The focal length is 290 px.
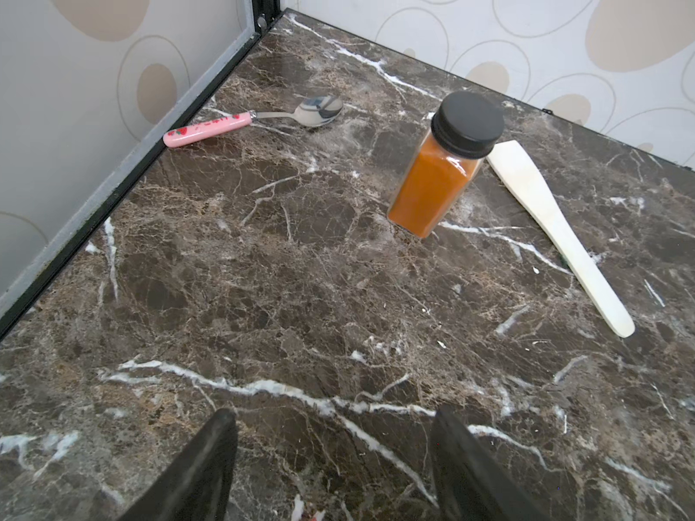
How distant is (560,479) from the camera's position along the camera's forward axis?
0.700 ft

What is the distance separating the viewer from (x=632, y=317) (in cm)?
27.9

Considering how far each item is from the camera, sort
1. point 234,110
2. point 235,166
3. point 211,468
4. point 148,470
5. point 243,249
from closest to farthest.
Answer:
1. point 211,468
2. point 148,470
3. point 243,249
4. point 235,166
5. point 234,110

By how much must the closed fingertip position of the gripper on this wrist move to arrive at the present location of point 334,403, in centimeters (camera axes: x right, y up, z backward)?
(-0.5, -4.4, -11.1)

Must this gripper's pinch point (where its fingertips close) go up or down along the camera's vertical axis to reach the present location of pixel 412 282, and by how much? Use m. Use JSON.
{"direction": "up", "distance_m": 0.032}

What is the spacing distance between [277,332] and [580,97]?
0.466 meters

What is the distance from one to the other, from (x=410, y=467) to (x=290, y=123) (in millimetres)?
304

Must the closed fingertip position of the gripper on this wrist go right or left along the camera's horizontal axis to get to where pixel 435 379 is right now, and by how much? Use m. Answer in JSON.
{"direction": "right", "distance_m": 0.071}

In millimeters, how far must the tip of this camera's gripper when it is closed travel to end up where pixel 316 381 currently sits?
120

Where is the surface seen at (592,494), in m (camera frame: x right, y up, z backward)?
(0.170, -0.152, -0.213)

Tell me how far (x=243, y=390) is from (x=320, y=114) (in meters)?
0.253

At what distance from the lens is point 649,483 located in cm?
22.3

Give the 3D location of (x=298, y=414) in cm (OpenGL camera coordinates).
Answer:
(-3.5, -9.9, -20.0)

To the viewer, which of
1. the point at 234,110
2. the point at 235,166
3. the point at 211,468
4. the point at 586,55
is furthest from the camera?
the point at 586,55

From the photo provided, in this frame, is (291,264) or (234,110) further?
(234,110)

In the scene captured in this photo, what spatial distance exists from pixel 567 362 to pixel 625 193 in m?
0.219

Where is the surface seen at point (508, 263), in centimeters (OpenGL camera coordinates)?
(14.8, -0.2, -27.9)

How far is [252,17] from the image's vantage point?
0.412 metres

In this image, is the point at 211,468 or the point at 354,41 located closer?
the point at 211,468

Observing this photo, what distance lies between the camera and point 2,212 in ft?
0.696

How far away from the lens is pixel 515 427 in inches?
8.73

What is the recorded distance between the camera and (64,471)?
166 millimetres

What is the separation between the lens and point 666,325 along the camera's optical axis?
28.1 centimetres

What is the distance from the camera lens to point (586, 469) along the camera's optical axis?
219 millimetres

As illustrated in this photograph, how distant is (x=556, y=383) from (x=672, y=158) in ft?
1.265

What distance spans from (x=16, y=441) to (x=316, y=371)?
0.610 feet
